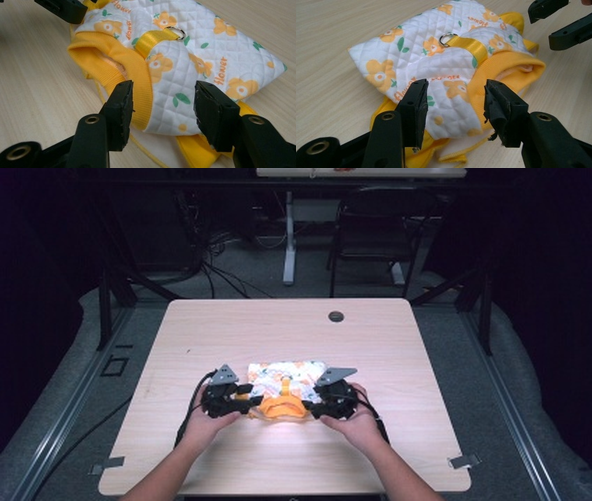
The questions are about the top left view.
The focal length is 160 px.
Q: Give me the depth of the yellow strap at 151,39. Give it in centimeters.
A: 15.3
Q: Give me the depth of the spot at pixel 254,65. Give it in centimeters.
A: 14.5
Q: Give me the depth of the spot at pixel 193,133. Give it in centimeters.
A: 13.1
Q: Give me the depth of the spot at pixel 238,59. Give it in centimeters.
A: 15.1
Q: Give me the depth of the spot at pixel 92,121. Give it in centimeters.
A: 6.3
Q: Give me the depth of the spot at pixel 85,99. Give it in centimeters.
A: 17.1
